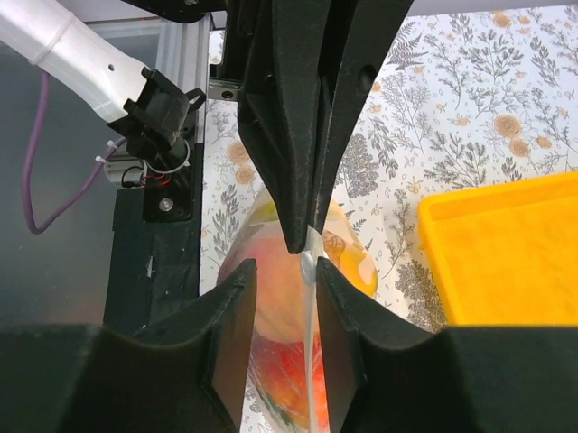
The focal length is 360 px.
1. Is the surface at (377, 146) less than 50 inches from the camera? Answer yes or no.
Yes.
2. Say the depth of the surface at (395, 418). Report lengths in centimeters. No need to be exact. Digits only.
5
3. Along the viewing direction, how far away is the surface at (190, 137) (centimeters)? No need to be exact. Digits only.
54
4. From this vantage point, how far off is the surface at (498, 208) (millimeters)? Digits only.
474
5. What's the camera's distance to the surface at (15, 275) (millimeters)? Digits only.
476
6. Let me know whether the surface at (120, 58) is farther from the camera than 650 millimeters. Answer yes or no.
No.
